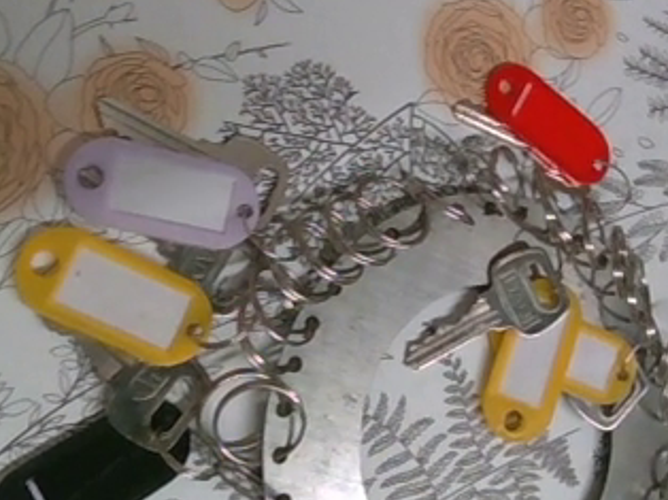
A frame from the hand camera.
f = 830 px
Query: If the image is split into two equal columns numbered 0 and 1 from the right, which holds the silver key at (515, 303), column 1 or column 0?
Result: column 0
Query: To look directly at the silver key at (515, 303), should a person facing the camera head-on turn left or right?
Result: left
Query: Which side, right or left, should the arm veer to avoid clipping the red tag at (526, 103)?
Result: left
